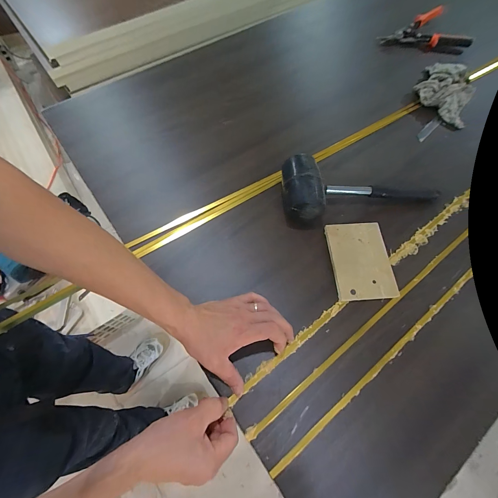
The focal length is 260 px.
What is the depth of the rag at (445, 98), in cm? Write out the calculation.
Edges: (455, 63), (455, 129)
True span ≈ 15.9 cm
Span in the image = 129 − 63 = 66 px
Distance = focal length × true span / span in the image = 260 × 15.9 / 66 = 62.6 cm
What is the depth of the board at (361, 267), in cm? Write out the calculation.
Edges: (353, 223), (370, 300)
True span ≈ 13.7 cm
Span in the image = √((370 − 353)² + (300 − 223)²) = 79 px
Distance = focal length × true span / span in the image = 260 × 13.7 / 79 = 45.1 cm
